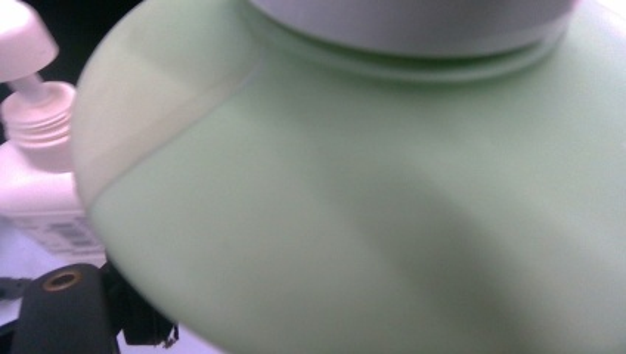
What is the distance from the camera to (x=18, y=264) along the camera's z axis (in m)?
0.316
